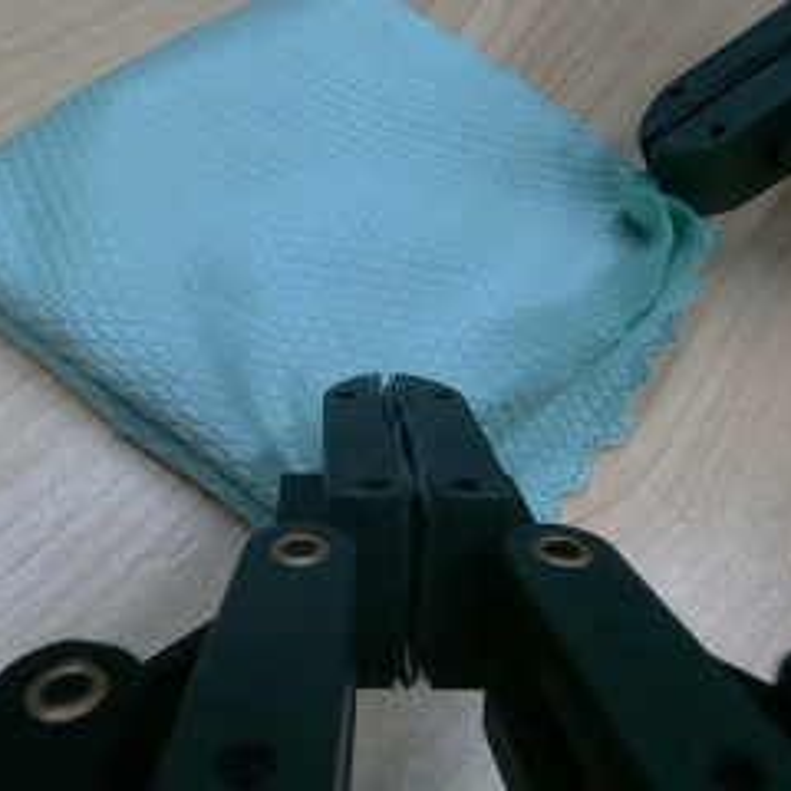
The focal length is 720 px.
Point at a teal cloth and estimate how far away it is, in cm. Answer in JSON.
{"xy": [304, 209], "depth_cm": 14.4}
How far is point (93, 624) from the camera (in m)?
0.10
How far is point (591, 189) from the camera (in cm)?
15.8
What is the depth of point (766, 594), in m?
0.12
